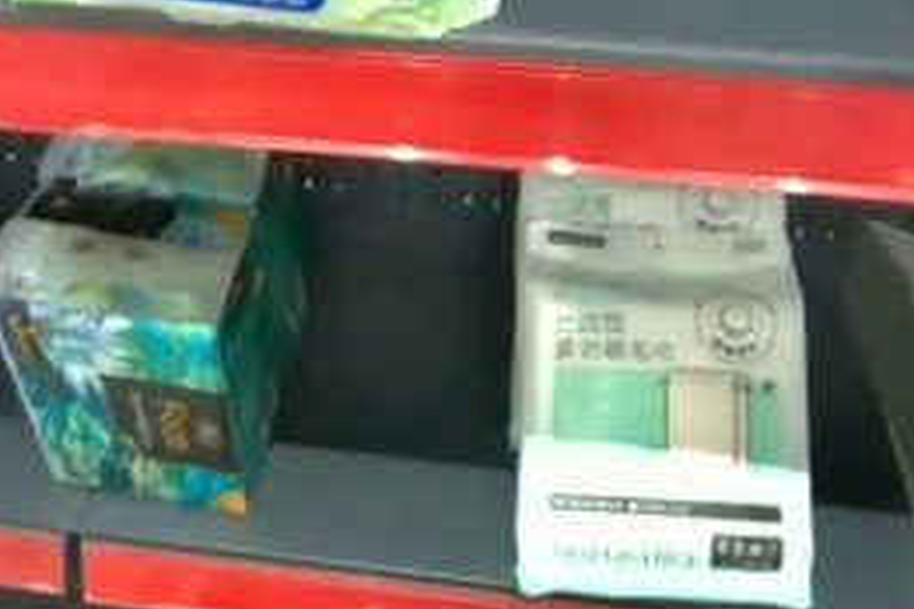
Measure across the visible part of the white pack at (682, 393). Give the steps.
Physical size ≈ 16.6 cm
Endpoints: (516, 393), (803, 393)
Size in the image = 803 − 516 = 287 px
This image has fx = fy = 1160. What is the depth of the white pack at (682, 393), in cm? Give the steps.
Depth = focal length × physical size / size in the image = 1160 × 16.6 / 287 = 67.1 cm
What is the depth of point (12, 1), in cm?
41.6
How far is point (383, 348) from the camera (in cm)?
78.5
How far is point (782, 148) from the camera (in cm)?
39.9
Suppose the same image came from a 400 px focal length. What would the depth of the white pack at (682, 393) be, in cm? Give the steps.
Depth = focal length × physical size / size in the image = 400 × 16.6 / 287 = 23.1 cm
